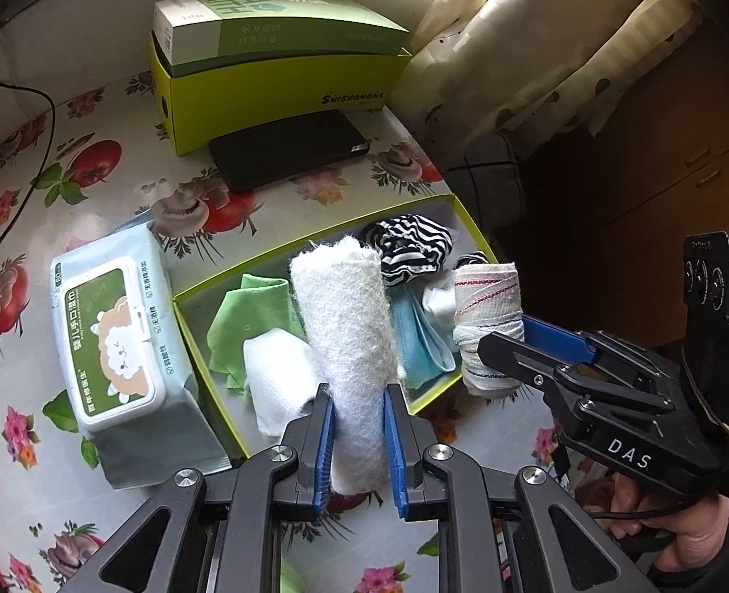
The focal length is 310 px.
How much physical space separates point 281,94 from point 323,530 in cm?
39.9

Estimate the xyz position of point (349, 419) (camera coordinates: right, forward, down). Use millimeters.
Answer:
(-5, 105, 44)

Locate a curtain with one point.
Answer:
[534,63]

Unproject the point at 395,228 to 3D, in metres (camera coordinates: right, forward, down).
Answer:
(0.026, 0.250, -0.056)

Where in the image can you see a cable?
(54,116)

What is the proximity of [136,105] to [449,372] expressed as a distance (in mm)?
460

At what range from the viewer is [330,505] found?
0.202 metres

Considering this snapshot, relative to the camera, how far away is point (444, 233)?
25.4 centimetres

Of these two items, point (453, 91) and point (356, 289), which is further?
point (453, 91)

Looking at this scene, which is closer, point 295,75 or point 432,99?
point 295,75

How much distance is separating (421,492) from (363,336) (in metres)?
0.056

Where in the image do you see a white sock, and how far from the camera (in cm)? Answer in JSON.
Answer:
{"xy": [278, 375], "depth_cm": 17.2}

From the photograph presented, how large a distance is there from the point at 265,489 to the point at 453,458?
0.050 metres

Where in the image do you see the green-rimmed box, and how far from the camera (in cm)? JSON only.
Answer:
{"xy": [308, 239], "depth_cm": 22.9}

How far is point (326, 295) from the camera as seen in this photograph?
0.108 m

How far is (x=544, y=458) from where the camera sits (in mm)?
292

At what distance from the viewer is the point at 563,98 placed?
51.9 centimetres

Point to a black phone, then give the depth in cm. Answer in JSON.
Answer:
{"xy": [288, 149], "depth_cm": 28.1}

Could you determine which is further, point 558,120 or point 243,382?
point 558,120

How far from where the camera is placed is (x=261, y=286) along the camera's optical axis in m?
0.195

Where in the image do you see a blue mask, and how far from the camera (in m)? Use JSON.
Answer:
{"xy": [418, 335], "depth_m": 0.241}

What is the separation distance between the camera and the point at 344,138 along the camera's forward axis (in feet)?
1.024

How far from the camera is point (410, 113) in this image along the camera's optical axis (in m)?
0.383
